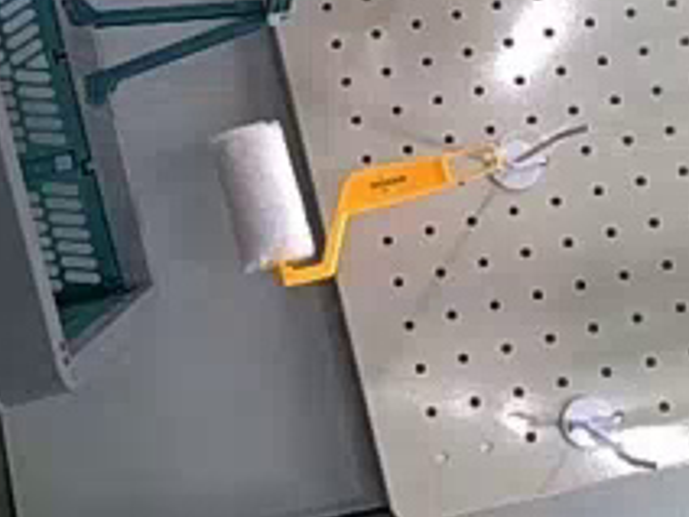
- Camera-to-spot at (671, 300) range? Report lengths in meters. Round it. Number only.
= 0.49
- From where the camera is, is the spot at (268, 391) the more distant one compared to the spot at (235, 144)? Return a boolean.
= True
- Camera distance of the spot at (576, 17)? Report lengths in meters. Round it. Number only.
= 0.51
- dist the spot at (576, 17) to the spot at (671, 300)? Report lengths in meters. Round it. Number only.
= 0.20
